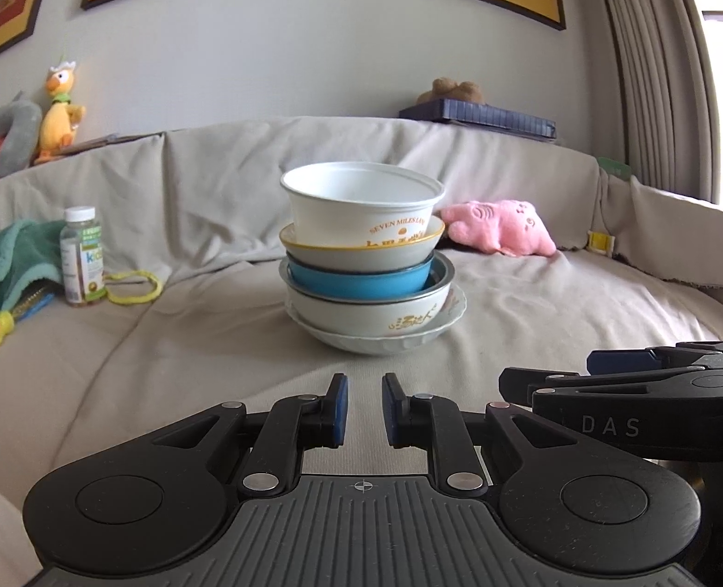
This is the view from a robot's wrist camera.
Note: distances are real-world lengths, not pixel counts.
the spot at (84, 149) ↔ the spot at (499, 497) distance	86.6 cm
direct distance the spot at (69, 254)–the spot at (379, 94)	82.5 cm
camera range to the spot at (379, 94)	83.8 cm
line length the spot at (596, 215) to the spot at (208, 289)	94.2 cm
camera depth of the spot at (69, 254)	40.7 cm
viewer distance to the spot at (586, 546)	3.6 cm
